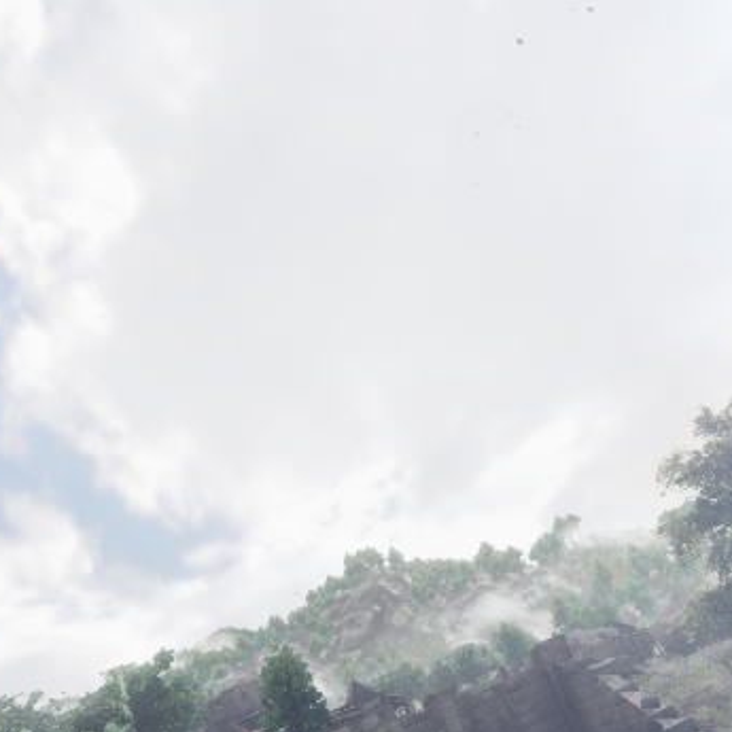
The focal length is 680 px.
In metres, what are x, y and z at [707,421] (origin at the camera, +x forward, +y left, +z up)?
(20.59, -10.84, -1.87)

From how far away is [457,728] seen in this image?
2502 cm

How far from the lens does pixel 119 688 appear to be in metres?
55.7

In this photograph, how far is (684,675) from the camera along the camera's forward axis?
3185cm

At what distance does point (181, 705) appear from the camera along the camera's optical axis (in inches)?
2186

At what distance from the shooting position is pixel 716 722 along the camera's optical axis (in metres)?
23.6

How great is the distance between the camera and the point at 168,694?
183 feet

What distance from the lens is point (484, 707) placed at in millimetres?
25938

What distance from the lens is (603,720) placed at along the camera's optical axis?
22595 mm

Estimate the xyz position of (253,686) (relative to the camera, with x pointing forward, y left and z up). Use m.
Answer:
(75.90, 12.41, -36.82)

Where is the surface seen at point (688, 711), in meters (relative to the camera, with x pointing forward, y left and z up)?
(26.25, -13.37, -14.40)

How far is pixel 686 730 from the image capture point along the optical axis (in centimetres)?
1824
